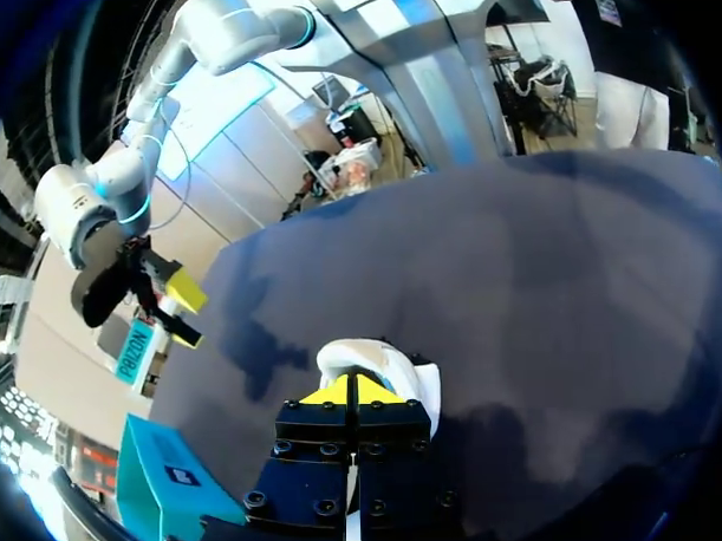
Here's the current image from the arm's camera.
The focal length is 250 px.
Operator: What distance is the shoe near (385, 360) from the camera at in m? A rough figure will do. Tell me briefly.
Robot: In camera coordinates, the shoe near (385, 360) has a depth of 0.16 m.
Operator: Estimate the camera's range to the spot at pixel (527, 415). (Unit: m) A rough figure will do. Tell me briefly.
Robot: The spot at pixel (527, 415) has a depth from the camera of 0.16 m.
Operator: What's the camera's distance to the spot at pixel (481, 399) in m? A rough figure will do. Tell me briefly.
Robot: The distance between the lens and the spot at pixel (481, 399) is 0.19 m.
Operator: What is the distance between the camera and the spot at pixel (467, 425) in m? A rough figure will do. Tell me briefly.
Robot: The depth of the spot at pixel (467, 425) is 0.19 m.
